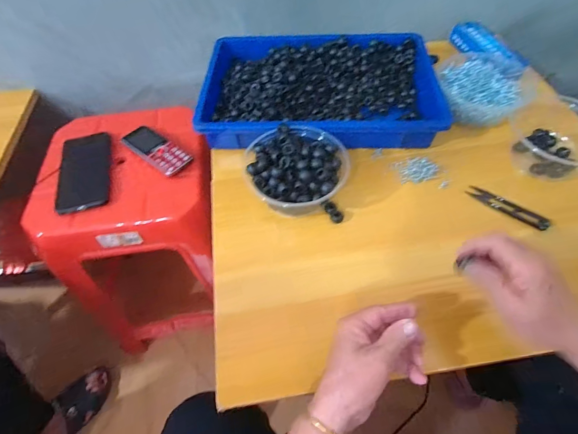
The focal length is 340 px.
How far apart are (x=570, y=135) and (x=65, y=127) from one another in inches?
33.94

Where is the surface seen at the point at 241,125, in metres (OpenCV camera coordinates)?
(-0.071, -0.137, 0.504)

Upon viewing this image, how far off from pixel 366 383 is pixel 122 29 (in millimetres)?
682

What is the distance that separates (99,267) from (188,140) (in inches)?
18.42

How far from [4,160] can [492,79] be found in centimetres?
82.0

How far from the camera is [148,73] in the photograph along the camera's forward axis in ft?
2.174

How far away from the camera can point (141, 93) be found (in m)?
0.688

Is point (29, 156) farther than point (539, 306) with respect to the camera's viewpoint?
Yes

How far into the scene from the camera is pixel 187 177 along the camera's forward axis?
1.781 ft

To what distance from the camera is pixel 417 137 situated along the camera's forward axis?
0.481 m

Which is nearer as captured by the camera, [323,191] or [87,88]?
[323,191]

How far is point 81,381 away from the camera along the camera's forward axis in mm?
788

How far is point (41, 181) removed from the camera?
56.1cm

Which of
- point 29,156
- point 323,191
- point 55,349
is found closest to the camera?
point 323,191

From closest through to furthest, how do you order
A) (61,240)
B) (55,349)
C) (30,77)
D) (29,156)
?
(61,240)
(30,77)
(55,349)
(29,156)

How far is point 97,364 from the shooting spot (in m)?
0.815

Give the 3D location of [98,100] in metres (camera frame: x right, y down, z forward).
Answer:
(-0.389, -0.238, 0.687)

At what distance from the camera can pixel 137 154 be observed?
0.564 metres

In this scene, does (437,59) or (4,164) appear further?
(437,59)

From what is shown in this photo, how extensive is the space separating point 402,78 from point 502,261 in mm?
402

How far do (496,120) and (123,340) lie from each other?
3.033 feet

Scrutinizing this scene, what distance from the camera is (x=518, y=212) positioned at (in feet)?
1.446

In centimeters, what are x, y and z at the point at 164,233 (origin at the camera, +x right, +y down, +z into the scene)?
(-19.8, 2.6, 53.3)
